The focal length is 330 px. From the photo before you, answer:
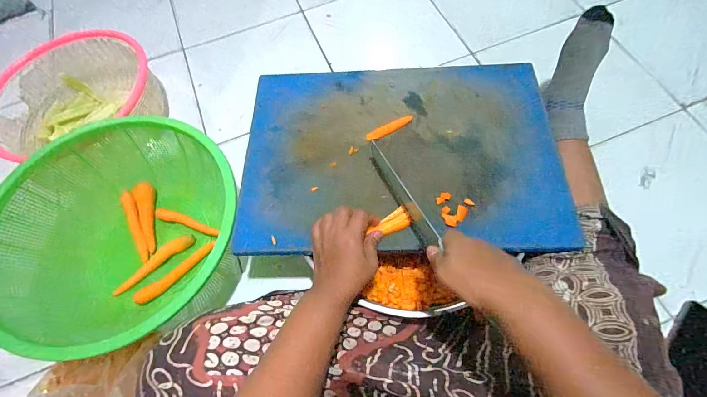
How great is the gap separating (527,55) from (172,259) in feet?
2.665

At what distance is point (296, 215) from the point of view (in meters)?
0.476

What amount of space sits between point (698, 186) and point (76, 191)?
1112 mm

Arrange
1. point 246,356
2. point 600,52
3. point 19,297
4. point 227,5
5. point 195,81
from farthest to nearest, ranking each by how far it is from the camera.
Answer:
point 227,5
point 195,81
point 600,52
point 19,297
point 246,356

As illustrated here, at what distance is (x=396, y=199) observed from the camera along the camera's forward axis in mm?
475

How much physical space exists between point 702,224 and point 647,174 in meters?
0.115

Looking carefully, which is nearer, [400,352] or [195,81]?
[400,352]

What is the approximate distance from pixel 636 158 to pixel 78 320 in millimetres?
1075

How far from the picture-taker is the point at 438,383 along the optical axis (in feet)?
1.291

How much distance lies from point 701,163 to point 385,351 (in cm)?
69.2

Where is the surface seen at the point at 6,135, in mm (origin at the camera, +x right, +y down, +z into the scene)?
(-696, -127, 667)

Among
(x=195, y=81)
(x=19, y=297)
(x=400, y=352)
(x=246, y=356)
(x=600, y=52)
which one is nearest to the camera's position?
(x=246, y=356)

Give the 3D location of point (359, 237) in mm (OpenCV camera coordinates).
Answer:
(7, 47, 399)

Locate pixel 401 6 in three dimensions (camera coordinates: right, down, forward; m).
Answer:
(0.122, -0.490, 0.846)

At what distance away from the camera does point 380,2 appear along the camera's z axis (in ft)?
2.793

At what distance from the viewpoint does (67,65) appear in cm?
71.2

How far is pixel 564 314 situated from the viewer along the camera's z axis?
0.891 feet

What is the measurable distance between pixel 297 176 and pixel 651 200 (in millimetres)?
639

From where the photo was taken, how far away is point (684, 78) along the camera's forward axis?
71.9cm

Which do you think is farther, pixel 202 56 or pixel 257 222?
pixel 202 56

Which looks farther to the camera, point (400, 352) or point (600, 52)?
point (600, 52)

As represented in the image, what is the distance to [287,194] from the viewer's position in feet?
1.594

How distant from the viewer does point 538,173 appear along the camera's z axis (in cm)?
47.3
